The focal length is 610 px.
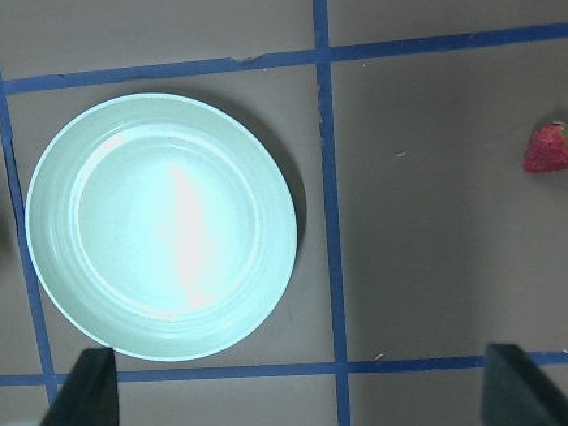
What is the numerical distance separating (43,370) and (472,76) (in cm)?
39.9

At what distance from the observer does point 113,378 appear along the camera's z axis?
140mm

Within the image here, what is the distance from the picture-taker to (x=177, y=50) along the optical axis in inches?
16.64

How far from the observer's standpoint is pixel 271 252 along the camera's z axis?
43.9cm

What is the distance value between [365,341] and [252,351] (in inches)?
3.45

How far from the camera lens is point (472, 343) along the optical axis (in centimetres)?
46.4

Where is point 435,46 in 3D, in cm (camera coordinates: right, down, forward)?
(10.2, -11.2, 41.4)

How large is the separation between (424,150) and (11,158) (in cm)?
30.3

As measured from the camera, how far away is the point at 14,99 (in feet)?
1.432

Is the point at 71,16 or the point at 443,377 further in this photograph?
the point at 443,377

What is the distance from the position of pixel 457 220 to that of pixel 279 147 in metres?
0.138

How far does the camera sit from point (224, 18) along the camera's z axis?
41.6 centimetres

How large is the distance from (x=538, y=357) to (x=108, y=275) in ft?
1.079

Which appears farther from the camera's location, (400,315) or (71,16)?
(400,315)

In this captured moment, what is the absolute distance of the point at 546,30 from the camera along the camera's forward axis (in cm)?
40.9

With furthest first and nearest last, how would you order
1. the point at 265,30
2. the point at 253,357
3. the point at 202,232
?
the point at 253,357, the point at 202,232, the point at 265,30

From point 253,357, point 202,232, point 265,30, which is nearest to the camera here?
point 265,30

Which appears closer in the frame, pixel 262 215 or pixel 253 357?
pixel 262 215

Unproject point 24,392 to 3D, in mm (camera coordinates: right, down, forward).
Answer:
(-216, 149, 496)

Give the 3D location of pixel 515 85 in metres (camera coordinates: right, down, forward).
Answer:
(0.156, -0.086, 0.418)

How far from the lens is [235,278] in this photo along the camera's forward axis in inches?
17.78

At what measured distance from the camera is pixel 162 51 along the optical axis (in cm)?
42.3

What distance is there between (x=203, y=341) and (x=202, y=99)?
0.585ft
